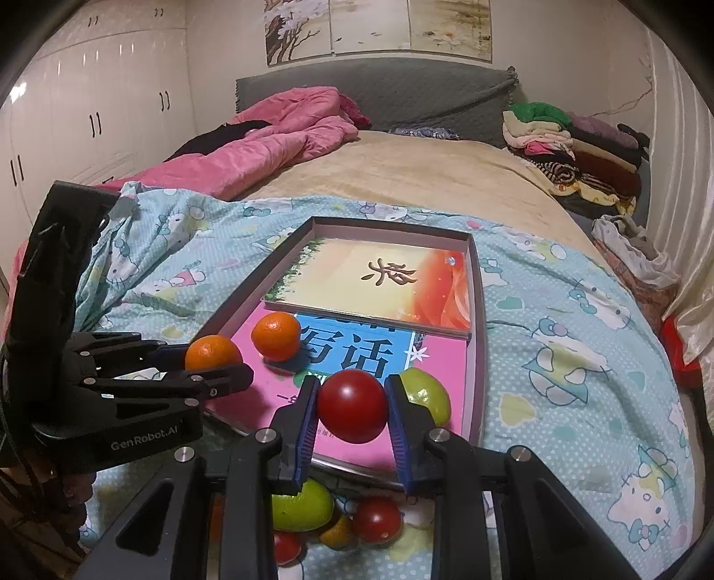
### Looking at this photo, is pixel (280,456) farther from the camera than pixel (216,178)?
no

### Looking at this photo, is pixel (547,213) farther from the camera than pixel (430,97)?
no

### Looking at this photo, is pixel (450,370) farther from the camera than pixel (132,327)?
no

